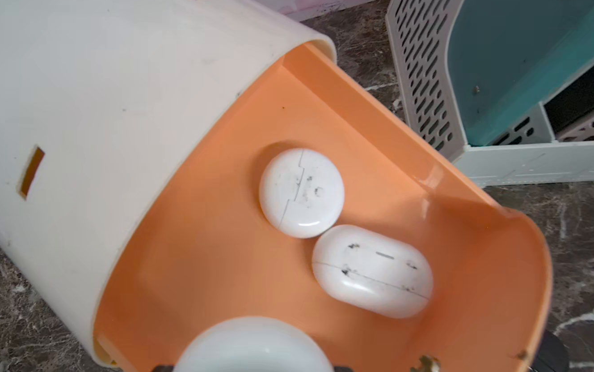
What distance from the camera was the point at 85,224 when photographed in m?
0.101

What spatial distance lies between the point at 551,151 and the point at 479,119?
0.297 feet

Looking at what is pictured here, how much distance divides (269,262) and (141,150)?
0.094 m

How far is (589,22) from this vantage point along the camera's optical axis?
213 mm

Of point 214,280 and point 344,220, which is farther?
point 344,220

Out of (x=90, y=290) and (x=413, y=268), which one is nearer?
(x=90, y=290)

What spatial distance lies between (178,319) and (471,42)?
1.090ft

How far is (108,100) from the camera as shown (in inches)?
4.54

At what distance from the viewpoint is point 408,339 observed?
17.2cm

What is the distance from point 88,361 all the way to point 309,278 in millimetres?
290

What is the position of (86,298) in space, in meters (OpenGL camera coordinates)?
(-0.083, -0.041, -0.104)

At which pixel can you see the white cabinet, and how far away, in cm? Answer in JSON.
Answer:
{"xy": [42, 83], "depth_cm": 11.7}

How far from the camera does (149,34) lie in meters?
0.129

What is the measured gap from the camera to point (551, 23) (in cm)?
23.5

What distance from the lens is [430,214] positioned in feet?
0.652

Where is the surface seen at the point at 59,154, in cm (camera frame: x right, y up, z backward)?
(-9.5, 1.2, -10.9)

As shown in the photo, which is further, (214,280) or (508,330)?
(214,280)

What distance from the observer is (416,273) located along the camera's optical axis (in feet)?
0.541
